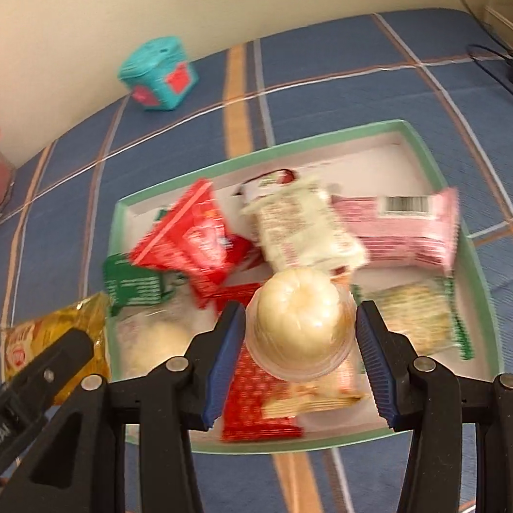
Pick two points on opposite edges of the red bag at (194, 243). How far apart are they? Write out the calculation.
True size ≈ 6.0 cm
Opposite edges: (163, 215), (229, 274)
Apparent size = √((229 − 163)² + (274 − 215)²) = 89 px
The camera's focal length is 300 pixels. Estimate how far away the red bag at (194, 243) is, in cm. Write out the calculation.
Depth = focal length × true size ÷ apparent size = 300 × 6.0 ÷ 89 = 20.2 cm
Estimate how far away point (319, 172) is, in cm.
26.5
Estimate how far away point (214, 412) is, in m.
0.068
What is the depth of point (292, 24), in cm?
40.7
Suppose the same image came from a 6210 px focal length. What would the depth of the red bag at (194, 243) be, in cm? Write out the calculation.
Depth = focal length × true size ÷ apparent size = 6210 × 6.0 ÷ 89 = 418.7 cm
